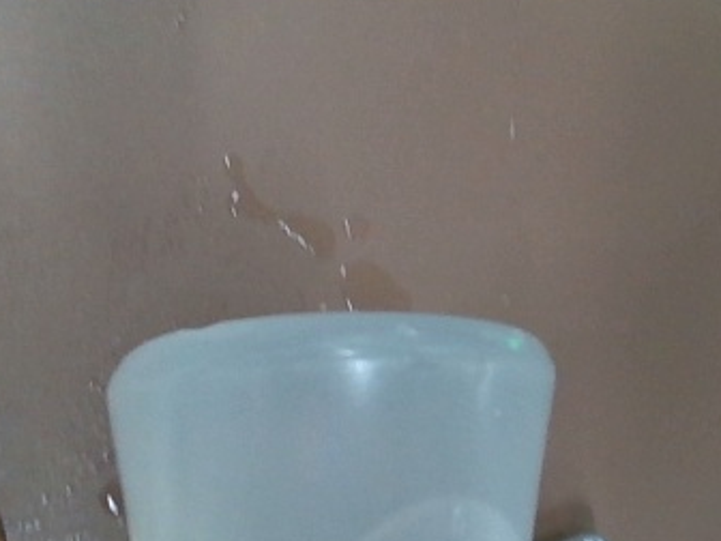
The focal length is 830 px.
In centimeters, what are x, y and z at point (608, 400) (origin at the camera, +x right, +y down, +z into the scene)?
(14.1, 7.4, 45.9)

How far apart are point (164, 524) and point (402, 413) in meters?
0.036

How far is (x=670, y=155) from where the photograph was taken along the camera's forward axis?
44.5 cm

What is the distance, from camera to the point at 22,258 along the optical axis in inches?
12.76

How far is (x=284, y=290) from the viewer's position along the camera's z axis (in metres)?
0.369

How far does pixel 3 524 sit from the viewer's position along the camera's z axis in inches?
13.29

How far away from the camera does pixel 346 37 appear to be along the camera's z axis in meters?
0.360

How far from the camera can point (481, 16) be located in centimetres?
38.3

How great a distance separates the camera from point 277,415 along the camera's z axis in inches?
4.32

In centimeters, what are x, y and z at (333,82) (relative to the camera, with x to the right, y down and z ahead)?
(-1.1, -7.8, 36.1)

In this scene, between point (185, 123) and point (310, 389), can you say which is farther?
point (185, 123)

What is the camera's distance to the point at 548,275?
42.6cm

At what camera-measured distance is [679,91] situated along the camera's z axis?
0.439 metres

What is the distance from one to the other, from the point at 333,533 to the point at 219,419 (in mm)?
22

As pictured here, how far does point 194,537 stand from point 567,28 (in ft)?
1.155

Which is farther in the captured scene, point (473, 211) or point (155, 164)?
point (473, 211)

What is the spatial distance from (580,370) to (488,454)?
0.351 metres

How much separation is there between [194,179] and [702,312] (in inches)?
12.05

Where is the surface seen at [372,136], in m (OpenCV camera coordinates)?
(0.006, -0.058, 0.372)

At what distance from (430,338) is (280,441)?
0.079 ft

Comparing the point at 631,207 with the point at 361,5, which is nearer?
the point at 361,5

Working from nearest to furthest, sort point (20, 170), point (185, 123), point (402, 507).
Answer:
point (402, 507) → point (20, 170) → point (185, 123)

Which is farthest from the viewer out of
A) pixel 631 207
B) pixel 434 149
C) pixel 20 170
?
pixel 631 207
